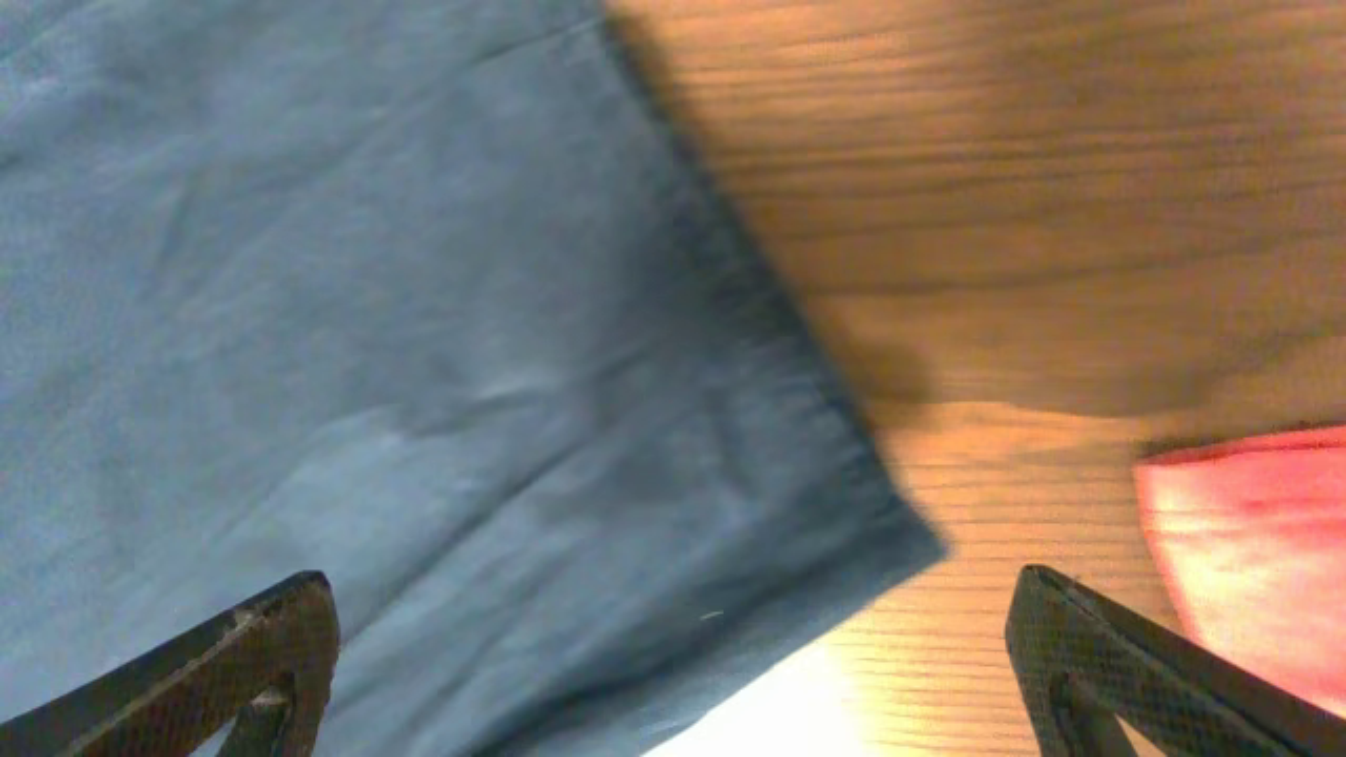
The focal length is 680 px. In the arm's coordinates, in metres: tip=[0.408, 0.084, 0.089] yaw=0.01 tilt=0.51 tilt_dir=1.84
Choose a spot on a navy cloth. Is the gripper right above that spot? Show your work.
Navy cloth: pixel (413, 360)
Going straight down, the gripper lands at: (717, 522)
Error right in the image ≈ -0.092 m
Error up in the image ≈ 0.047 m
Image right, in the arm's axes = (cos(yaw), sin(yaw)) = (cos(0.01), sin(0.01)) = (1.000, 0.010)
Image up, in the arm's axes = (-sin(yaw), cos(yaw)) = (-0.010, 1.000)
Move = error right × image right + error up × image up = -0.092 × (1.000, 0.010) + 0.047 × (-0.010, 1.000) = (-0.092, 0.046) m
New position = tip + move = (0.408, 0.084) + (-0.092, 0.046) = (0.316, 0.130) m
Length of the move = √((-0.092)² + 0.046²) = 0.103 m
Lined up (within 0.02 m)? 0.103 ≥ 0.02, so no
